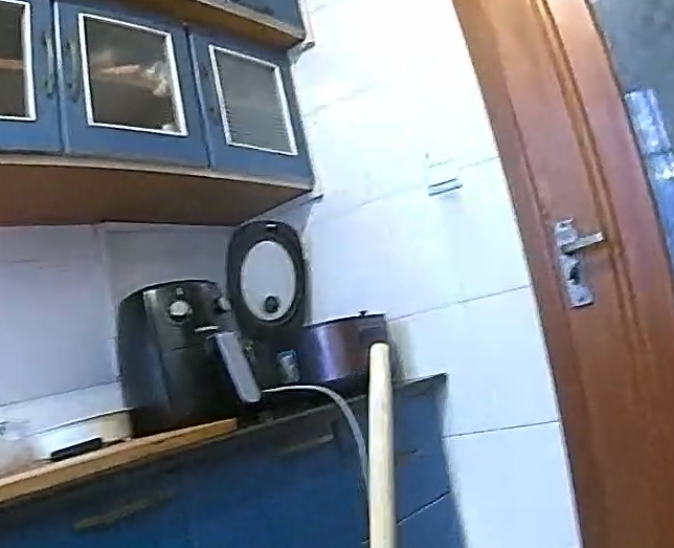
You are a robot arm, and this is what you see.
| measured depth of the spot at (493,215) | 1.40 m |
| the spot at (596,519) camera depth | 1.21 m |
| the spot at (10,353) distance to camera | 1.19 m |
| viewer distance to the spot at (26,256) | 1.28 m |
| the spot at (88,118)-the spot at (284,248) closer to camera | the spot at (88,118) |
| the spot at (456,336) camera distance | 1.44 m |
